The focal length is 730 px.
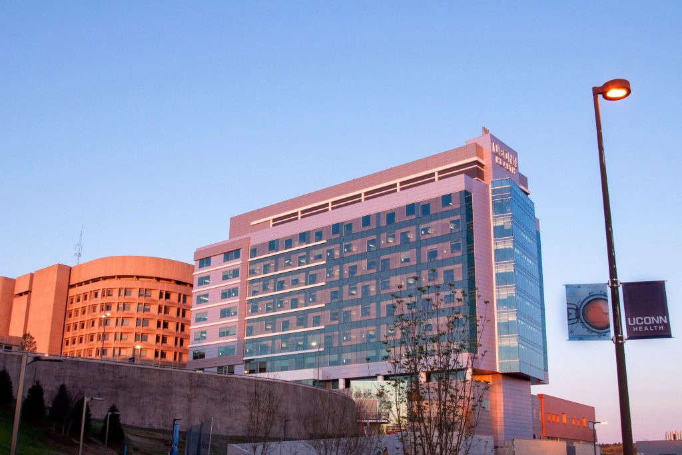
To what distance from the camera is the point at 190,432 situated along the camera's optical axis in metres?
30.7

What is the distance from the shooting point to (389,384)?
83.9ft

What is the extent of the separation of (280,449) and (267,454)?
360 cm

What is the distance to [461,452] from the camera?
57750 mm

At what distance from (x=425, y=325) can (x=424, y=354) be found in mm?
2015

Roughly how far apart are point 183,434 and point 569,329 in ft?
227

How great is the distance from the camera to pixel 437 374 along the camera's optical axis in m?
24.2

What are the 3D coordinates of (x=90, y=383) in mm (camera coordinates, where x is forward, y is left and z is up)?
(74812, 25480, -15878)

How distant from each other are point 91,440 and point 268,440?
16.1 m

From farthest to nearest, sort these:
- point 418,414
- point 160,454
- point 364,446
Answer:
point 160,454, point 364,446, point 418,414

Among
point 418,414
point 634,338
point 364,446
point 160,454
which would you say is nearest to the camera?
point 634,338

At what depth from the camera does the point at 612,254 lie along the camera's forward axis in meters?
16.0

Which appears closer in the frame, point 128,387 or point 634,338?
point 634,338

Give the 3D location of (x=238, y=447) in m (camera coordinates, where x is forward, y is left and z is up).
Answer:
(58.91, 8.20, -17.63)

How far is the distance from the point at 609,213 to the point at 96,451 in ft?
192

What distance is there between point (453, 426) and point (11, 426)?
169 feet

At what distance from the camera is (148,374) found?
78.8m

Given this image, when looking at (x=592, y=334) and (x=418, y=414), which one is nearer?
(x=592, y=334)

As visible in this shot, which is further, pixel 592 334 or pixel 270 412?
pixel 270 412

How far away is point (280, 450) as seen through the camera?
2461 inches

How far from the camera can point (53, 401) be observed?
68.0 metres

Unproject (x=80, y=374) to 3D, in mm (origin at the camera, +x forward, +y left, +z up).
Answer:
(74625, 26499, -14891)

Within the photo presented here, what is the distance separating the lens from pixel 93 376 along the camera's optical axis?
75250 mm
